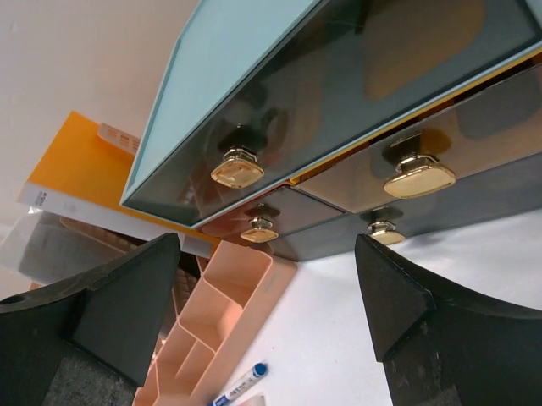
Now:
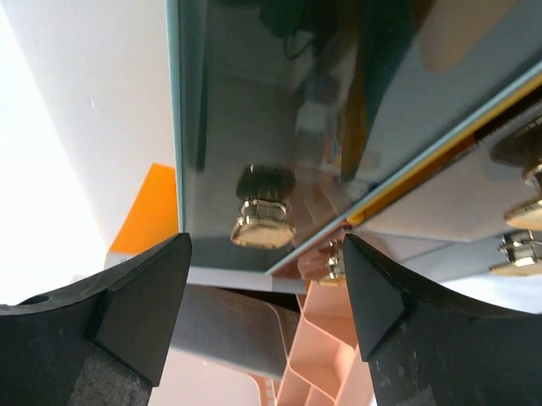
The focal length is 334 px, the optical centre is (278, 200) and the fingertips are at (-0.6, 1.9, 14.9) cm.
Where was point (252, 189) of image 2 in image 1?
[238, 142]
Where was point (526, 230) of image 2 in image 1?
[385, 211]
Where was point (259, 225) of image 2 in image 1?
[240, 165]
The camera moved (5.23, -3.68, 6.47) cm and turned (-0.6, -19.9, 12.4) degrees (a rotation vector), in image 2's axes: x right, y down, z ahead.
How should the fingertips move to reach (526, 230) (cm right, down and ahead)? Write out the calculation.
Same point in image 1: (385, 211)
Lens distortion: small
With the camera's turn undone = (385, 211) rotated by (0.6, 19.9, -12.4) degrees = (534, 167)
Parallax in y = 167 - 230 = -63 px
Pixels from centre = 167 - 200 = -33 px
Depth = (focal length * move down - pixels from centre * move ahead) / parallax = (334 * (-3.68) - (-33) * 6.47) / (-63) = (-1229.12 - (-213.51)) / (-63) = -1015.61 / (-63) = 16.1 cm
Right of the camera ≈ 12.1 cm
Down from the camera ≈ 1.5 cm
Offset = (right, down, depth) - fingertips = (12.1, 1.5, 16.1) - (-0.6, 1.9, 14.9) = (12.7, -0.4, 1.2) cm
Is that point where the fingertips would close? no
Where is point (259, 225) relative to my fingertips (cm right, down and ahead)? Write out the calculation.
Same point in image 1: (240, 165)
Lens distortion: small
With the camera's turn undone = (240, 165) rotated by (0.6, 19.9, -12.4) degrees = (349, 157)
Parallax in x = 349 - 259 = 90 px
Pixels from centre = 349 - 278 = 71 px
Depth = (focal length * move right - pixels from centre * move ahead) / parallax = (334 * 5.23 - 71 * 6.47) / 90 = (1746.82 - 459.37) / 90 = 1287.45 / 90 = 14.3 cm
Right of the camera = (x - centre x) * depth / focal length = (259 - 278) * 14.3 / 334 = -0.8 cm
Down from the camera = (y - centre y) * depth / focal length = (225 - 200) * 14.3 / 334 = 1.1 cm
Offset = (right, down, depth) - fingertips = (-0.8, 1.1, 14.3) - (-0.6, 1.9, 14.9) = (-0.2, -0.8, -0.6) cm
Is that point where the fingertips would close? maybe
